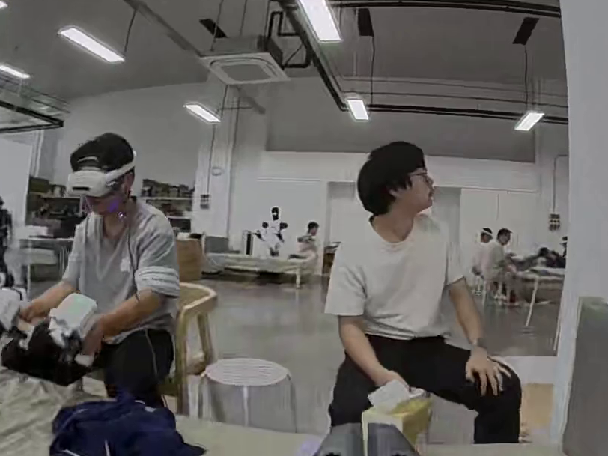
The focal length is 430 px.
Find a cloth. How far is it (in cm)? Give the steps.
Pixel: (385, 284)
Edge pixels: (334, 262), (451, 283)
Apparent span = √((451 - 334)² + (283 - 262)²) = 119 px
Actual span ≈ 41.4 cm
Distance from the camera = focal length × actual span / apparent span = 430 × 41.4 / 119 = 149.6 cm
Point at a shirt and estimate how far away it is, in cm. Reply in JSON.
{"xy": [110, 272], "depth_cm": 133.1}
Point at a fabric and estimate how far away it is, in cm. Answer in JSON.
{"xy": [100, 439], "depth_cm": 68.9}
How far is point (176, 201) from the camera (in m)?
9.831
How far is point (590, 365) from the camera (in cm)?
83.8
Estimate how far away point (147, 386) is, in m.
1.219
